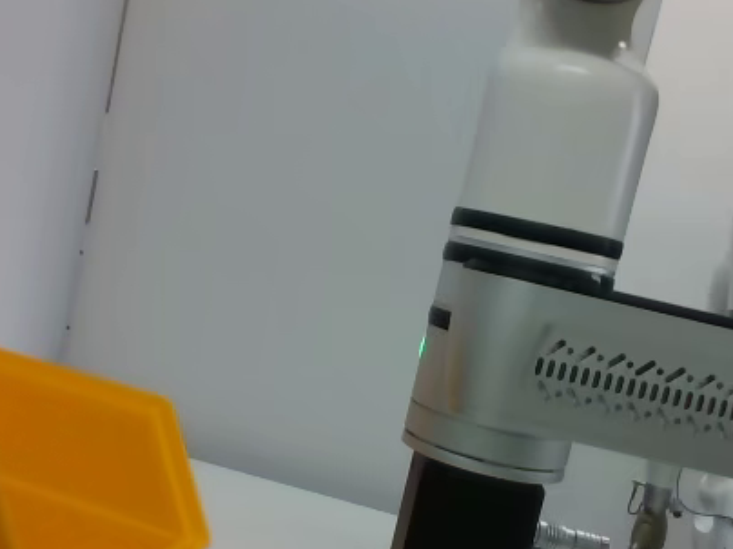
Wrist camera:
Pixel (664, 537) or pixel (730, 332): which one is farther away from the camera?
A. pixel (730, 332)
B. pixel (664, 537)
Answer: B
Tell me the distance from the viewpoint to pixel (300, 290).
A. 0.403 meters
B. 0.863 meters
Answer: B
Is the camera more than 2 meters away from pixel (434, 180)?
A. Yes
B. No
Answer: B
